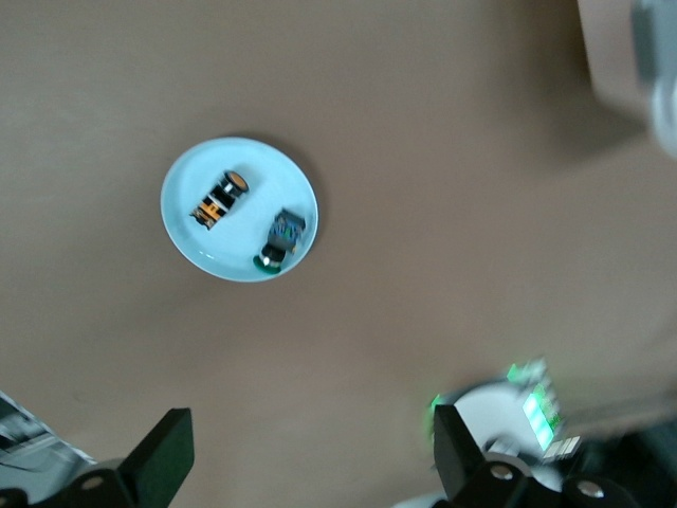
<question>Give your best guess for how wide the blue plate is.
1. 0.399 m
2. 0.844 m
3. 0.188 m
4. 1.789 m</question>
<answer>3. 0.188 m</answer>
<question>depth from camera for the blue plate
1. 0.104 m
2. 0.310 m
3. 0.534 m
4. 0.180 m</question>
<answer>3. 0.534 m</answer>
